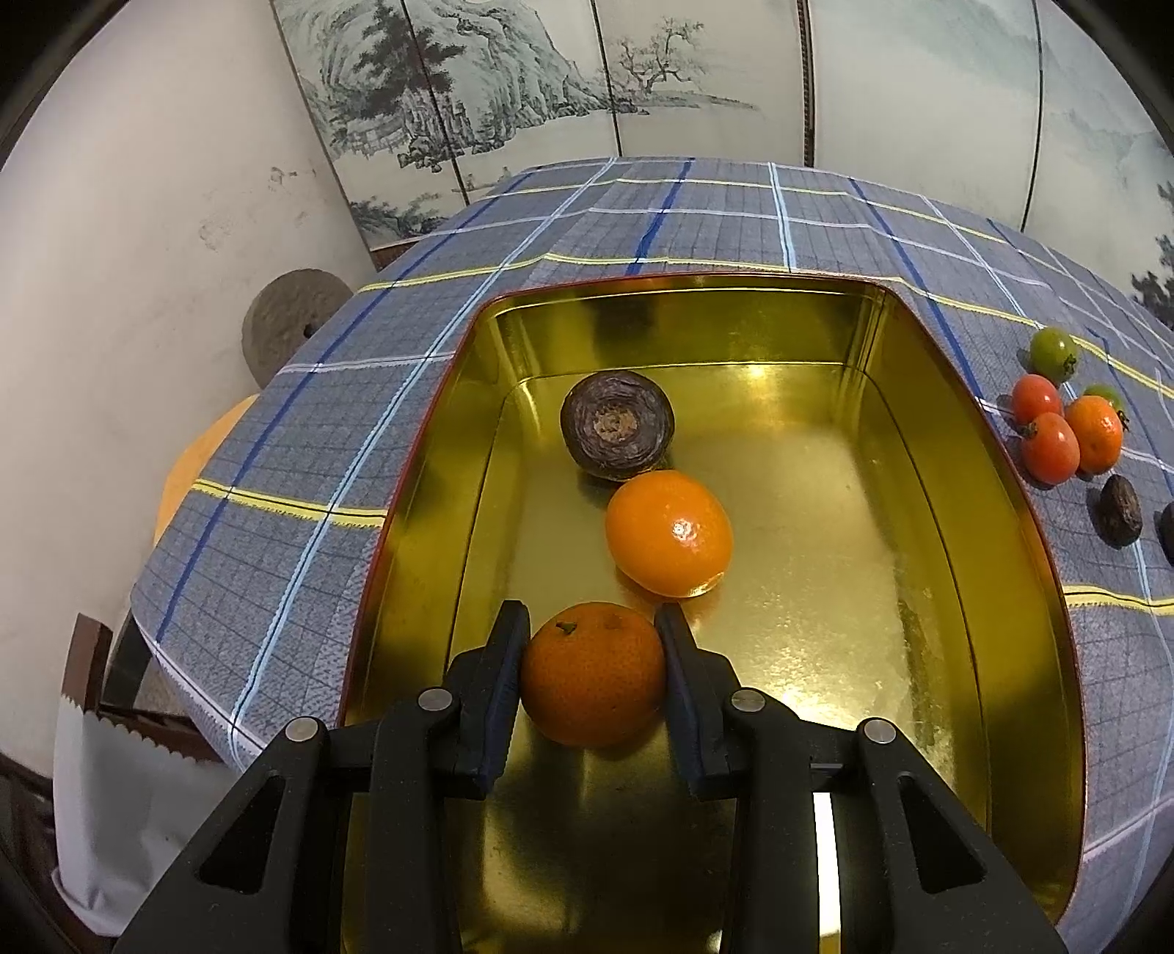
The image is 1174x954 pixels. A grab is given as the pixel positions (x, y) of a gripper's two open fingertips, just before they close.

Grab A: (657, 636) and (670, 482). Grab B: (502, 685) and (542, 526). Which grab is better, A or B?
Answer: A

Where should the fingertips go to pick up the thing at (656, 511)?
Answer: [[575, 555], [760, 551]]

